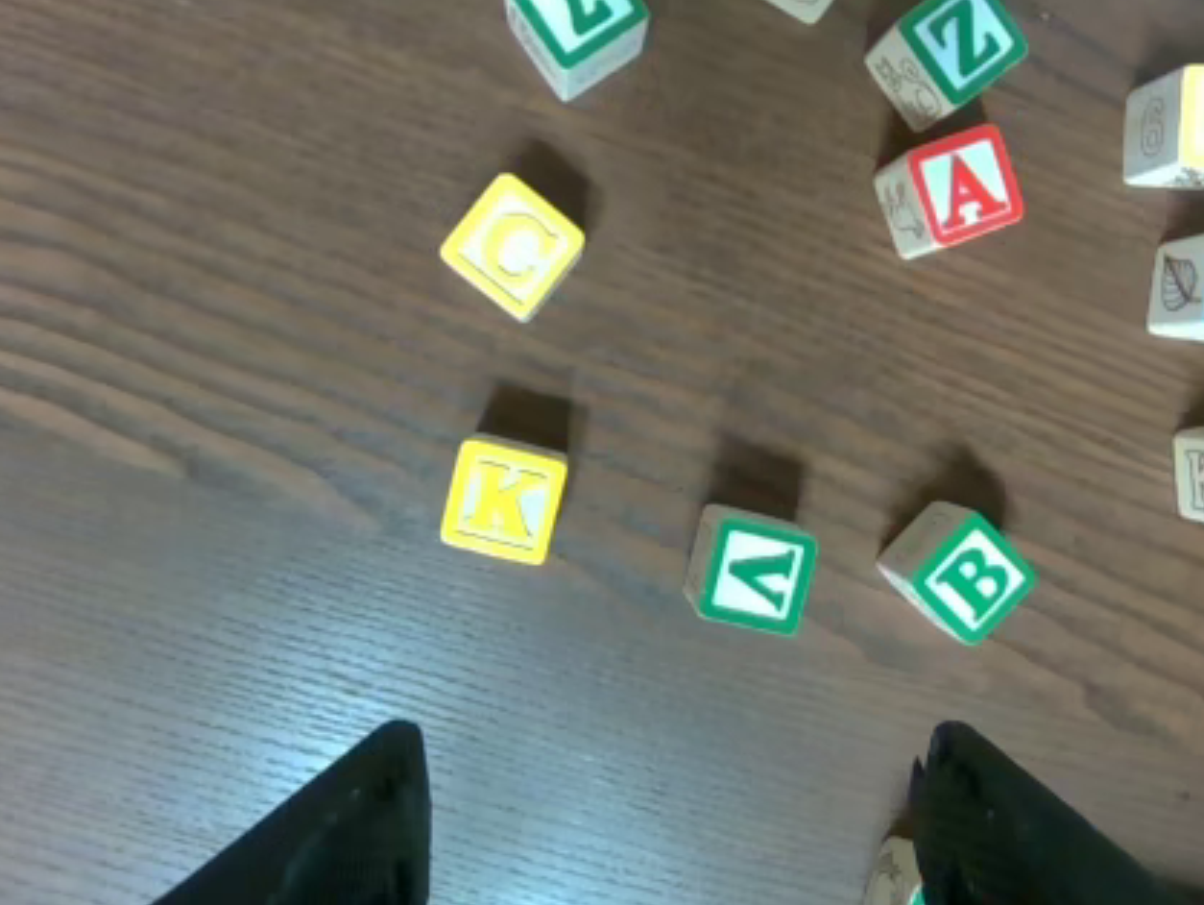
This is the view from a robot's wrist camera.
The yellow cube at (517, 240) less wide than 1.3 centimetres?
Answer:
No.
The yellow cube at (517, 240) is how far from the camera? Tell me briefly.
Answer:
Somewhere near 25.8 centimetres.
